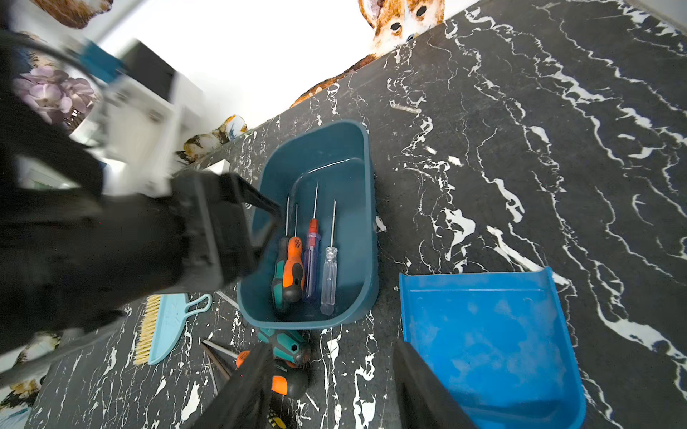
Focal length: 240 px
<question>Turning the image 90 degrees counterclockwise, in which half would the blue dustpan land, bottom or top?
A) top B) bottom</question>
<answer>A</answer>
<question>Relative to the blue dustpan, is the camera's pointing error a rightward one?
A) yes B) no</question>
<answer>B</answer>
